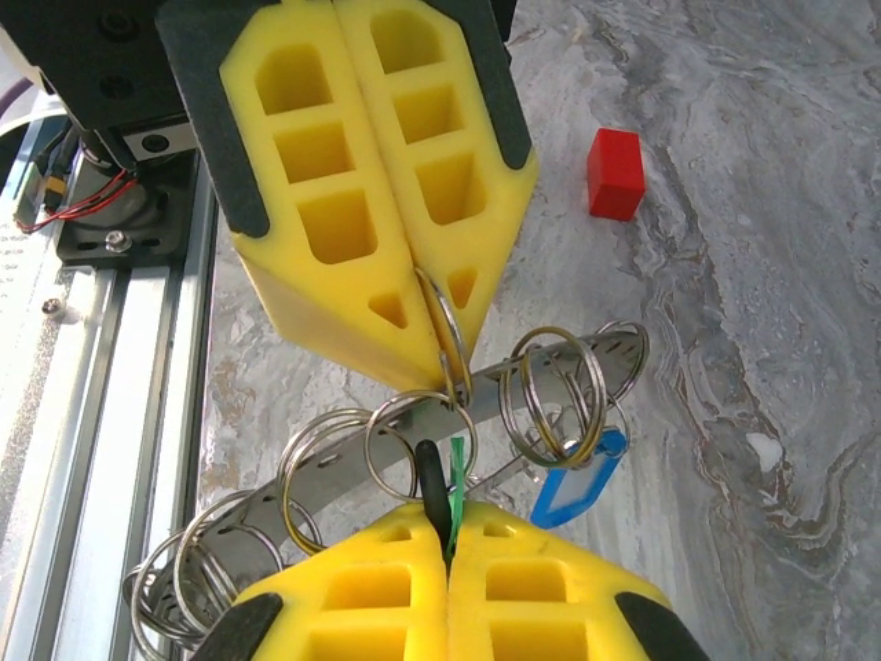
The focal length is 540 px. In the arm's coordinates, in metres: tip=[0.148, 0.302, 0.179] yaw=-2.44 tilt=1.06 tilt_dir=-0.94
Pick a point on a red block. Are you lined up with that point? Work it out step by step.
Red block: pixel (616, 178)
Spot straight below the gripper: (406, 638)
Gap right in the image ≈ 0.129 m
Gap up in the image ≈ 0.259 m
Image right, in the arm's axes = (cos(yaw), sin(yaw)) = (cos(-2.44), sin(-2.44)) = (-0.764, -0.645)
Image up, in the arm's axes = (-sin(yaw), cos(yaw)) = (0.645, -0.764)
Move = gap right * image right + gap up * image up = 0.129 * (-0.764, -0.645) + 0.259 * (0.645, -0.764) = (0.068, -0.281) m
Target = tip + move = (0.148, 0.302) + (0.068, -0.281) = (0.216, 0.021) m
Distance to move = sqrt(0.068^2 + (-0.281)^2) = 0.289 m
Lined up (within 0.02 m)? 0.289 >= 0.02, so no
